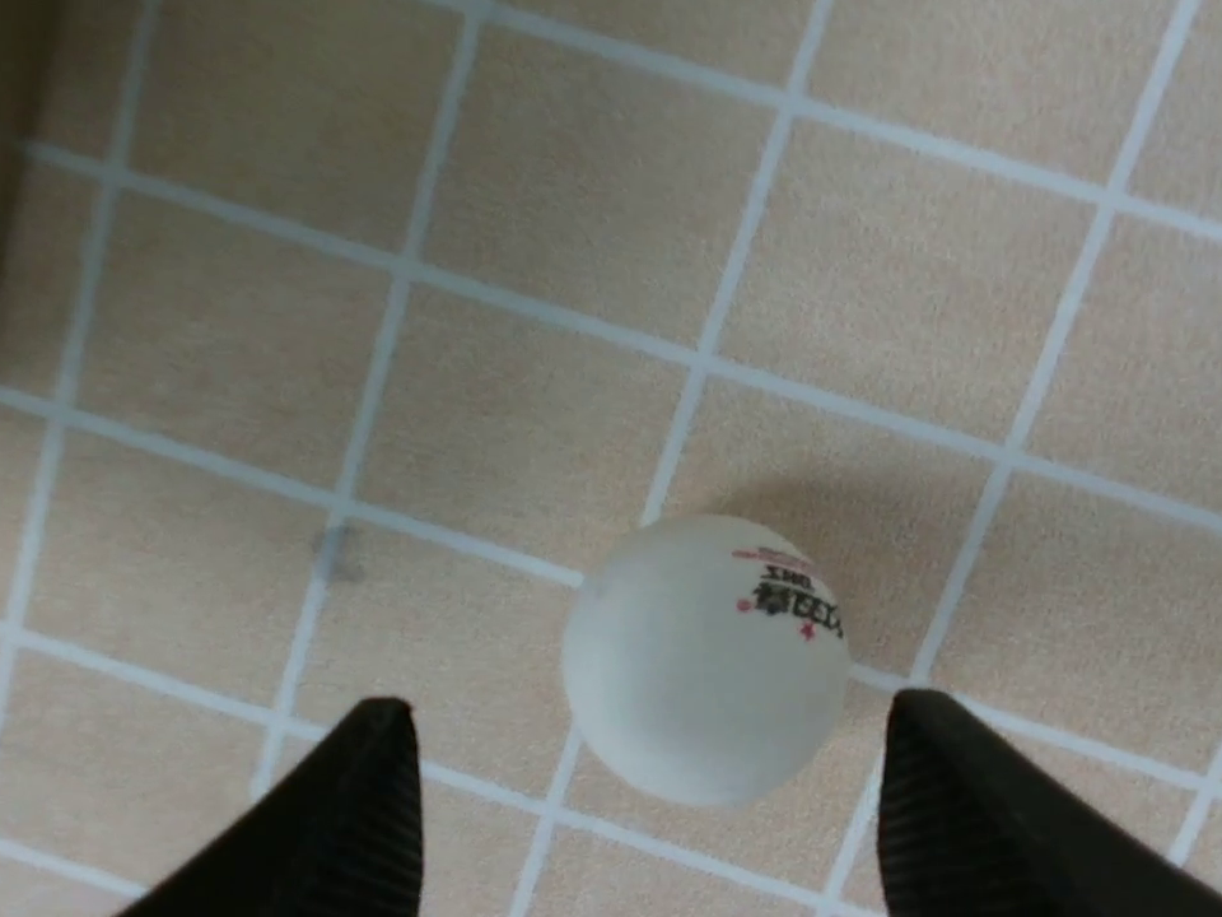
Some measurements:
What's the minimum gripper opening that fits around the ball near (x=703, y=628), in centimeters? 4
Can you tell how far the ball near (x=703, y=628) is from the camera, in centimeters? 15
